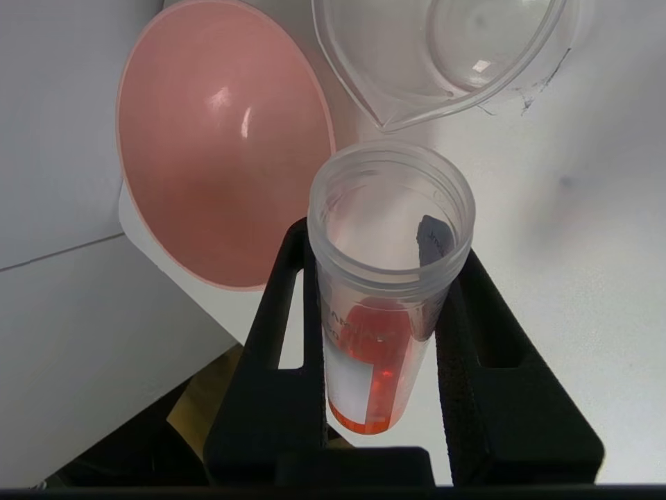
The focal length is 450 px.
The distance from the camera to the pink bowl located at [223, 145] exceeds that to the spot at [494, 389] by 23.1 cm.
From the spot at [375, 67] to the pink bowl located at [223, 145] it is 11.5 cm.
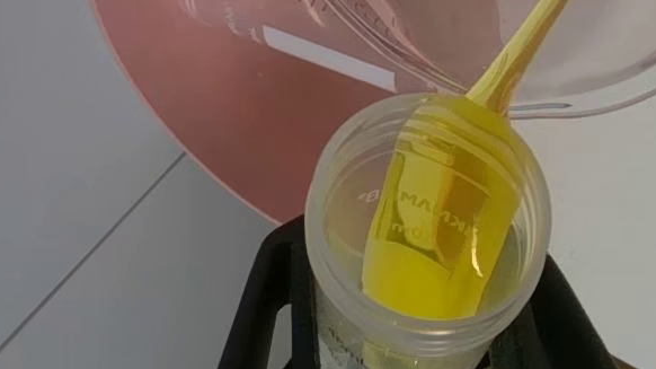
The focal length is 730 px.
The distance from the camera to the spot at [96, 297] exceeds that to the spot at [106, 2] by 18.7 cm.
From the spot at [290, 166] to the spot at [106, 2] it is 9.4 cm.
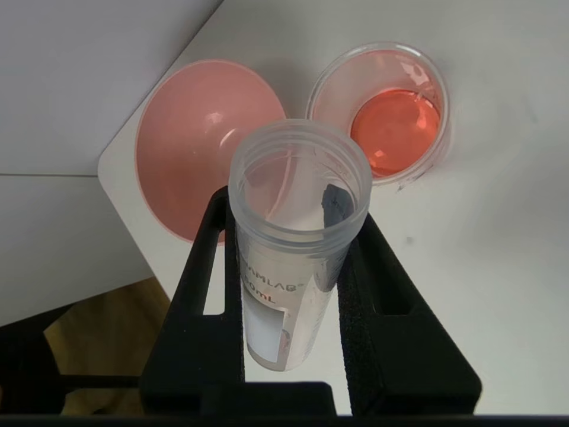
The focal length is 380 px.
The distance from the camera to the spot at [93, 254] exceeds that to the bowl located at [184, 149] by 30.2 cm.
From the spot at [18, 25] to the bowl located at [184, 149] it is 16.1 cm.
